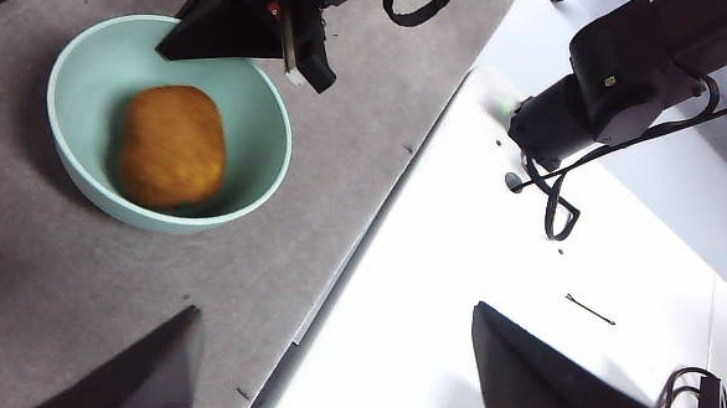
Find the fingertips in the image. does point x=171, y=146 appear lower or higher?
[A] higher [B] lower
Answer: A
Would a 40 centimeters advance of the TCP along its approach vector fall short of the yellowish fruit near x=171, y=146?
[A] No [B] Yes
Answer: A
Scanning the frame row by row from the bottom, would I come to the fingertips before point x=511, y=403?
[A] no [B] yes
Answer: A
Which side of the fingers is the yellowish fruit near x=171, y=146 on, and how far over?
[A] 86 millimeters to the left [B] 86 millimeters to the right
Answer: A
